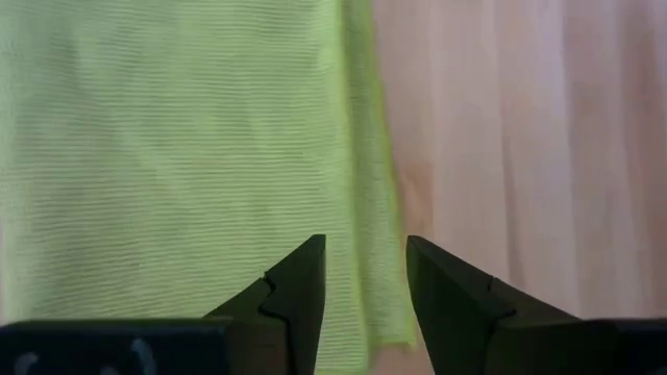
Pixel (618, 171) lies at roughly 20.1 cm from the camera.
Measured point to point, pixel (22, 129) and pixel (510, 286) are 17.1 cm apart.
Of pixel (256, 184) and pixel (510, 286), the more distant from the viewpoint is pixel (256, 184).
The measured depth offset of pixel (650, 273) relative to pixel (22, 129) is 7.6 cm.
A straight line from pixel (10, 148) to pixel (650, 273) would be 32.8 cm long.
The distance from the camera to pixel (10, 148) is 12.5 cm.
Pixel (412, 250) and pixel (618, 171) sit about 18.2 cm from each other.
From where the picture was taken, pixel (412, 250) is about 9.8 cm away.
